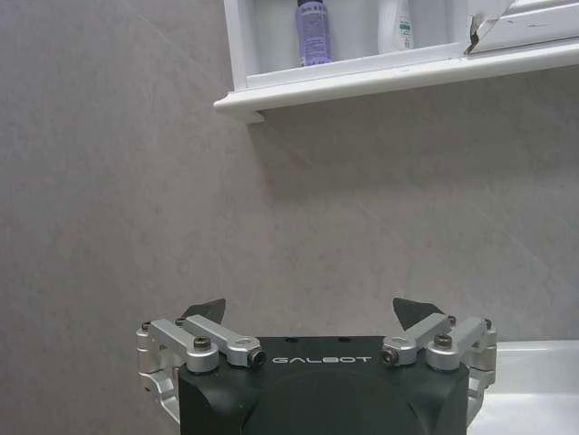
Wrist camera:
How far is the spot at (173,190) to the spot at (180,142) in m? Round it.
They're about 0.08 m apart.
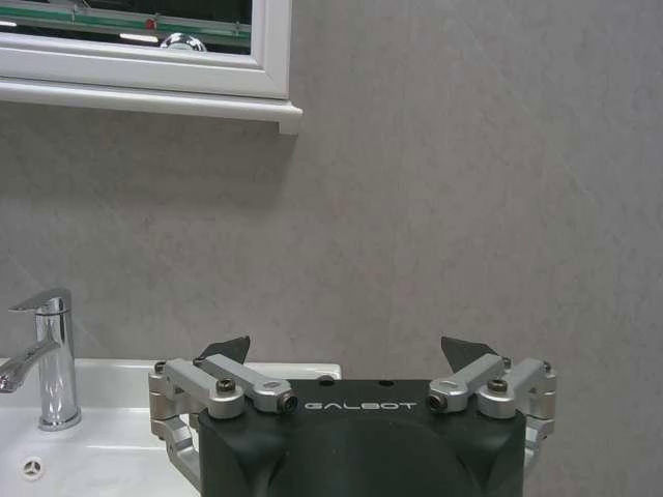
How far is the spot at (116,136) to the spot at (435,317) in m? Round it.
They're about 0.56 m apart.
